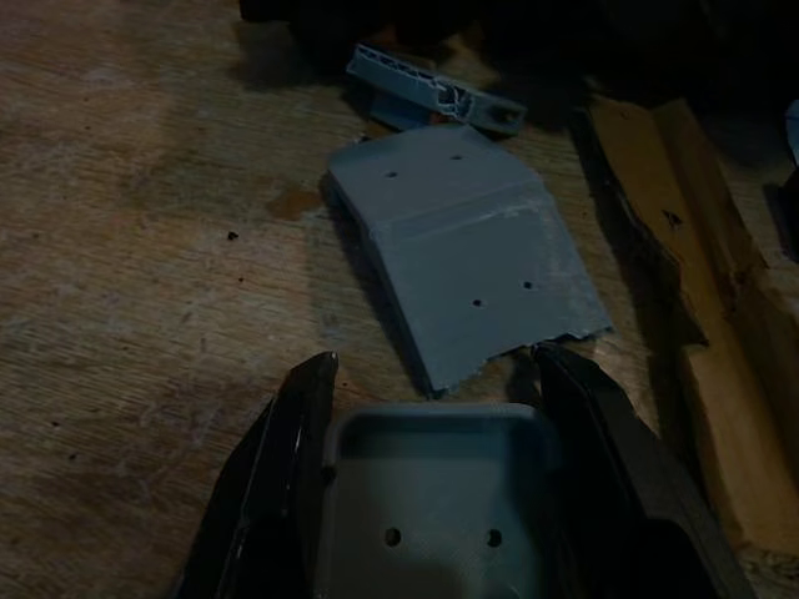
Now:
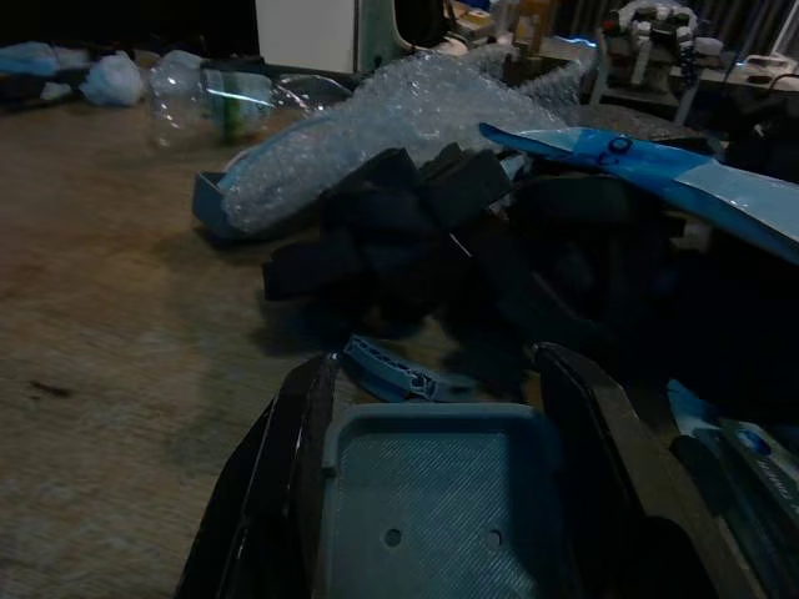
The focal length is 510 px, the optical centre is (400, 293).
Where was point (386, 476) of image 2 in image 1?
on the gripper
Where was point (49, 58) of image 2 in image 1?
out of view
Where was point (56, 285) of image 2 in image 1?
out of view
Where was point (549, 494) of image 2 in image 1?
on the gripper
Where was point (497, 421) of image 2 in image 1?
on the gripper
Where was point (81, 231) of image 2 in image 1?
out of view
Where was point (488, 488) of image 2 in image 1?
on the gripper
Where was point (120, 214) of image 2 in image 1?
out of view
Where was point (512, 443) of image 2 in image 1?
on the gripper
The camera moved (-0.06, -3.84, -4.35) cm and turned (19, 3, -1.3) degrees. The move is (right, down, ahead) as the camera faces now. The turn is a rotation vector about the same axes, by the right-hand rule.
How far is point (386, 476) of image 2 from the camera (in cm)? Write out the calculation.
In image 1: it moves with the camera, so can't triangulate
Depth ≈ 9.1 cm
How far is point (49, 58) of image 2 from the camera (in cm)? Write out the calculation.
In image 1: out of view, so can't triangulate
Depth ≈ 57.6 cm
